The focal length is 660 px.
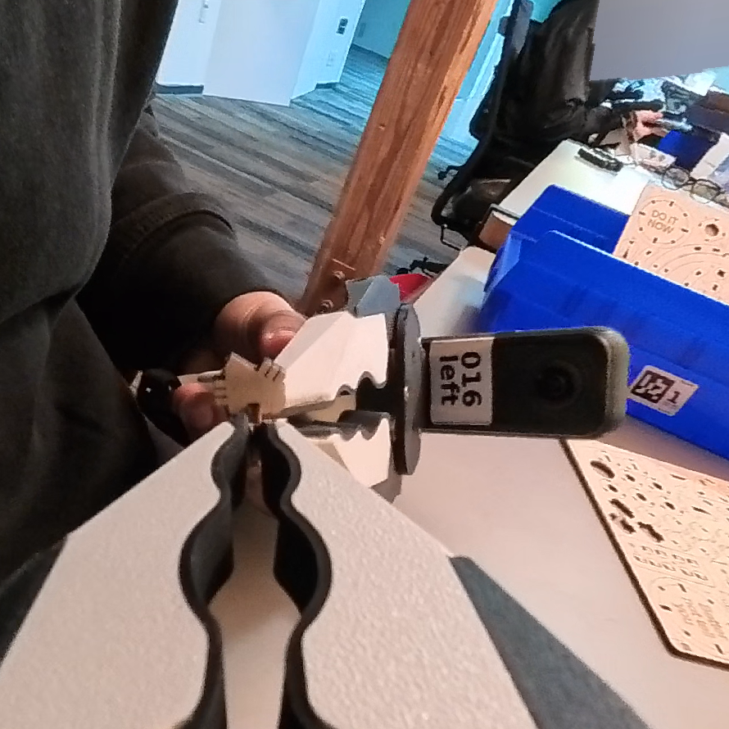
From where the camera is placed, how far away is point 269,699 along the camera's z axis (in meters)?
0.21

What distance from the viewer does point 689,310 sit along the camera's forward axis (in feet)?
1.72

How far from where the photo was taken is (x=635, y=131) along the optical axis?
229.1 cm

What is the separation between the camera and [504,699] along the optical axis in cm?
7.1

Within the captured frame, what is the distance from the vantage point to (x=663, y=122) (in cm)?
235.8

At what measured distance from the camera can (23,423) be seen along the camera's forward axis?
0.25 metres

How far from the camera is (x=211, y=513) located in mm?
97

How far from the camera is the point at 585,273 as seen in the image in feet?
1.73

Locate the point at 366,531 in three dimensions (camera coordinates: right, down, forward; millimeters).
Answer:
(0, 26, 98)

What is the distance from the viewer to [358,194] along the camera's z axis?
6.892 feet

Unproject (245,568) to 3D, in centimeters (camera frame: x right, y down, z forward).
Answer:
(-5.2, 8.8, 26.5)
